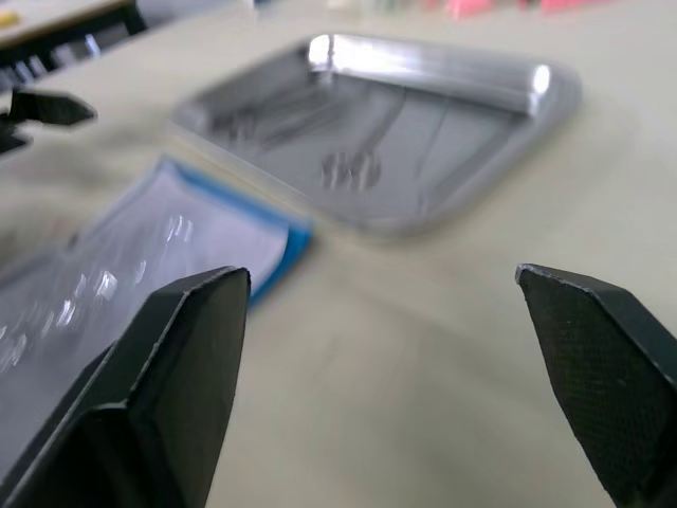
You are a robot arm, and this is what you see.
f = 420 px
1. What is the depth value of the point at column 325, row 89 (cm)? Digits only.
42.3
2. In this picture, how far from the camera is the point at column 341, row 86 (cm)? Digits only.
42.1
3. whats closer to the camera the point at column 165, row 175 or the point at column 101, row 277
point at column 101, row 277
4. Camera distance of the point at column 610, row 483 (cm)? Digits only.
6.8
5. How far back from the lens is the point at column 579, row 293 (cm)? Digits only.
7.5
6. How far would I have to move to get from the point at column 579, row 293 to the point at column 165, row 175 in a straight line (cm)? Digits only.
32.2
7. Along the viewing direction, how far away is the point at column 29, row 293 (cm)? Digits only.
25.7
